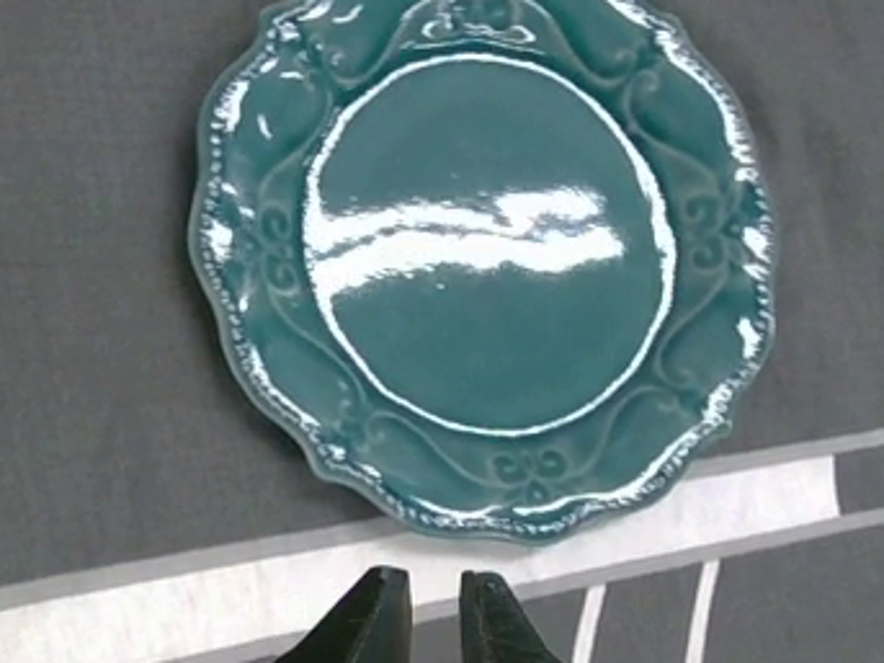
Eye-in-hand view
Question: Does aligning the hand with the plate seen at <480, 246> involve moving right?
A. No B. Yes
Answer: B

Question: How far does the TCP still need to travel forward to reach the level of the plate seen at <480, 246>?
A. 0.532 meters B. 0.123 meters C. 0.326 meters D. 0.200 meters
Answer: D

